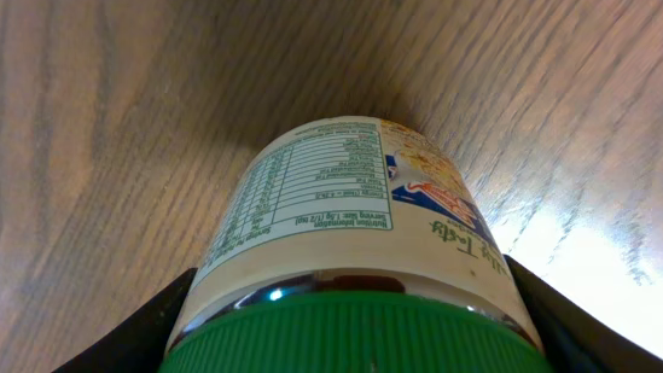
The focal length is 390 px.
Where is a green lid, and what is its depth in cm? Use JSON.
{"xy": [336, 331], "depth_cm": 5.1}
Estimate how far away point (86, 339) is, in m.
0.168
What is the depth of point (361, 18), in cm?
12.2
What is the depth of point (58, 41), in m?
0.140
